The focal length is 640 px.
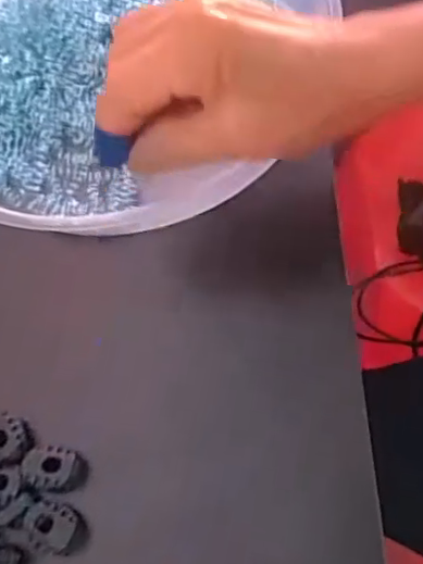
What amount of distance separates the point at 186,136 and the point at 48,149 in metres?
0.130

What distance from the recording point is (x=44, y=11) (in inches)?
14.98

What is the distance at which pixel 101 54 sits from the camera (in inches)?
14.64

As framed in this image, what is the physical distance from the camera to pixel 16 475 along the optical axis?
0.286 meters

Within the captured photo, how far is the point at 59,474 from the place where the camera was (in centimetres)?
28.2

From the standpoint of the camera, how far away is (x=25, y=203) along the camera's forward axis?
0.350 metres

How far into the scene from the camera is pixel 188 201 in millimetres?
325

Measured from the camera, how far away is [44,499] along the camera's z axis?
281mm

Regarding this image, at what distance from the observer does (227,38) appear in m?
0.229

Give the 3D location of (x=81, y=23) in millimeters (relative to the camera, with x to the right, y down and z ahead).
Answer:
(-74, -153, 379)

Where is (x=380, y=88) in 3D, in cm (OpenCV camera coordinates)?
(6.8, -7.9, 24.5)

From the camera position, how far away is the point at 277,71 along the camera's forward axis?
23.6cm

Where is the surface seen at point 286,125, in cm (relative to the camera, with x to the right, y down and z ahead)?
(3.0, -6.2, 24.4)
